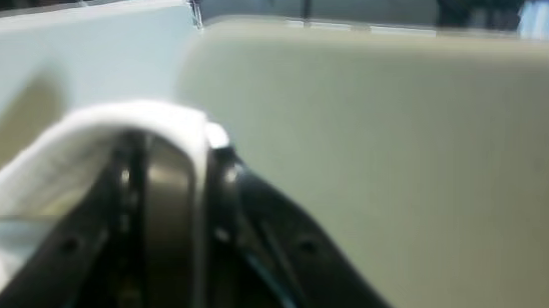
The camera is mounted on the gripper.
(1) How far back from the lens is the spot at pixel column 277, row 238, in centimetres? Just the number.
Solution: 8
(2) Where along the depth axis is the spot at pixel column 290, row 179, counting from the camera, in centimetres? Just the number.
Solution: 45
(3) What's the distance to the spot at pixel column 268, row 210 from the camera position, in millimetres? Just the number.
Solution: 90
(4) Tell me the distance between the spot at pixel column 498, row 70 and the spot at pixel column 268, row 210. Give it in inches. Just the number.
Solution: 13
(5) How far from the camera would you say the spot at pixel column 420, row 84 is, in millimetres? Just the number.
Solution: 397
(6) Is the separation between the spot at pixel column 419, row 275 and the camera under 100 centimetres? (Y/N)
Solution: Y.
